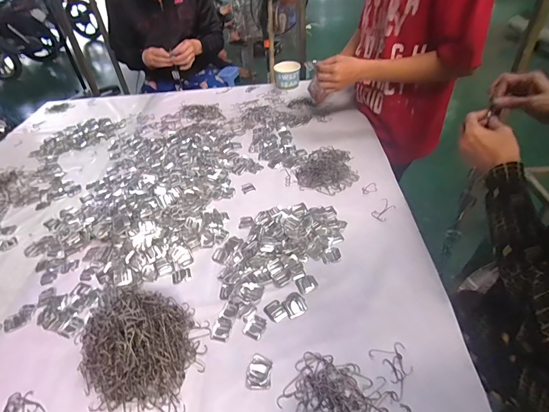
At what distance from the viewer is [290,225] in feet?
2.227

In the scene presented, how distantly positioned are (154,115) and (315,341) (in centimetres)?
95.4

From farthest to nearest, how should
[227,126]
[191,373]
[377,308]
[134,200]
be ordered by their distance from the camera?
[227,126]
[134,200]
[377,308]
[191,373]

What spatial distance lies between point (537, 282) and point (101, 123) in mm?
1207

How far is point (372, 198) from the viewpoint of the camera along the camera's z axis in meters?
0.753

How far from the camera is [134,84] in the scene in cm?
219.2

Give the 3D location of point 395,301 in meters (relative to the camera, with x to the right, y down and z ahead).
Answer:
(0.193, 0.153, 0.546)

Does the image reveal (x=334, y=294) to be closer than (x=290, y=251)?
Yes

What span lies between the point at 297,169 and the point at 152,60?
0.789m

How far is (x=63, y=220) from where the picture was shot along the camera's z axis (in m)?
0.768

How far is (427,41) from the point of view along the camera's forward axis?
0.805 m

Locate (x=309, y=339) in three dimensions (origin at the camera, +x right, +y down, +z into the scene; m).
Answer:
(0.053, 0.208, 0.524)

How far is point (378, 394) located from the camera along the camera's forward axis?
0.459 m

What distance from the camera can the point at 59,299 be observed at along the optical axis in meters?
0.605

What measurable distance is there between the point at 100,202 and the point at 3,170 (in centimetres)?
40.2

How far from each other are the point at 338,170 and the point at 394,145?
24.8 centimetres

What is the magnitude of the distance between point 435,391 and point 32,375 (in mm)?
593

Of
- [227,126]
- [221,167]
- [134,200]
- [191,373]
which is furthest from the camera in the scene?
[227,126]

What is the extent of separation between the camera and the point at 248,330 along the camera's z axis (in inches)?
21.22

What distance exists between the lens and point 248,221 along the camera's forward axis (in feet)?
2.393

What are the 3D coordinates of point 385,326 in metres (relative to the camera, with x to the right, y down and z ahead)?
(0.169, 0.185, 0.522)

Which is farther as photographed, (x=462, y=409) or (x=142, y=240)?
(x=142, y=240)
